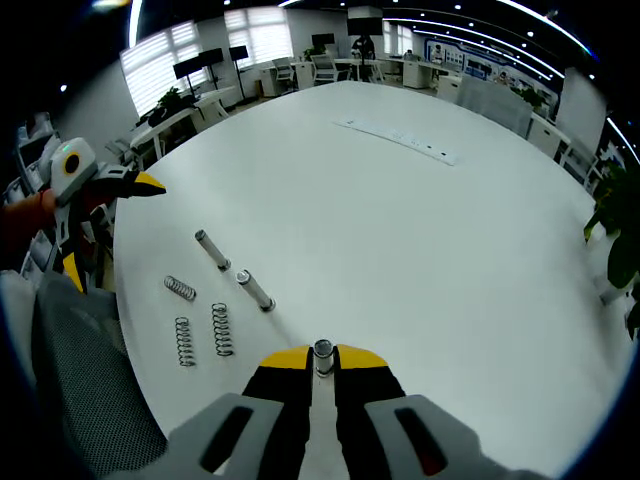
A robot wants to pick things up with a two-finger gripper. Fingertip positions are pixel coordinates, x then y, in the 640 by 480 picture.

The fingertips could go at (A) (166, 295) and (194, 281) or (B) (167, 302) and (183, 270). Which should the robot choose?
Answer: B

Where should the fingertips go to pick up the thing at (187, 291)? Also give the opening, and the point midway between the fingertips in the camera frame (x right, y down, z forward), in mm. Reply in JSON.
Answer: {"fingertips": [[172, 305], [188, 272]], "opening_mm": 48, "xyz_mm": [-177, 51, 213]}

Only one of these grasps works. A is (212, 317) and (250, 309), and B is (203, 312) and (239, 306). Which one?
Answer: B

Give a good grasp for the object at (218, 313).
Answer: [[214, 291], [229, 370]]

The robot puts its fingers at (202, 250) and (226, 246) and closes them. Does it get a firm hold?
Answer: Yes

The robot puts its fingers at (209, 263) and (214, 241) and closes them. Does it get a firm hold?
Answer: Yes

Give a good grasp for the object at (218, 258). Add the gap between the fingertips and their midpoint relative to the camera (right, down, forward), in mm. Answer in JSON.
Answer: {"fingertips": [[202, 261], [224, 241]], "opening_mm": 33, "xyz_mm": [-120, 4, 207]}

